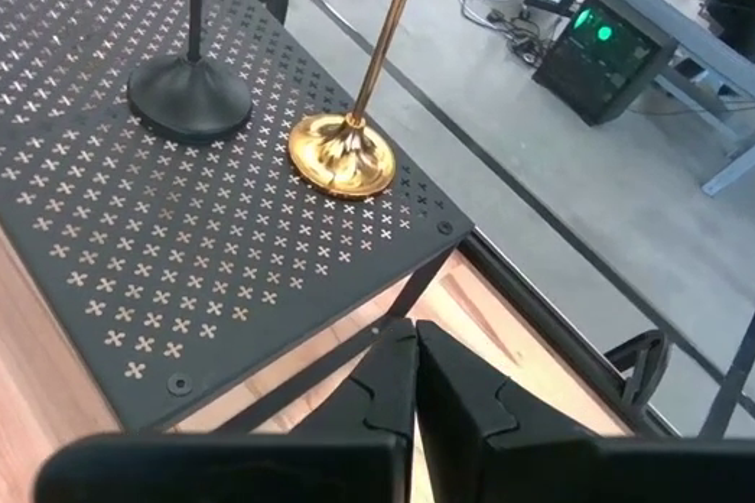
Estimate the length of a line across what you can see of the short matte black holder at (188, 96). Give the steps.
Actual span ≈ 5.1 cm
Edges: (129, 106), (216, 62)
Apparent span = √((216 - 129)² + (106 - 62)²) = 97 px
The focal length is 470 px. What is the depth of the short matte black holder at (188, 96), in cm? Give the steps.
Depth = focal length · actual span / apparent span = 470 · 5.1 / 97 = 24.7 cm
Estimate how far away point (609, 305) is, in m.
1.77
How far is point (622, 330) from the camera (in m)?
1.72
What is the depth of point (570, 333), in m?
0.44
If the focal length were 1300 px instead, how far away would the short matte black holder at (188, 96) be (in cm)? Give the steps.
Depth = focal length · actual span / apparent span = 1300 · 5.1 / 97 = 68.4 cm
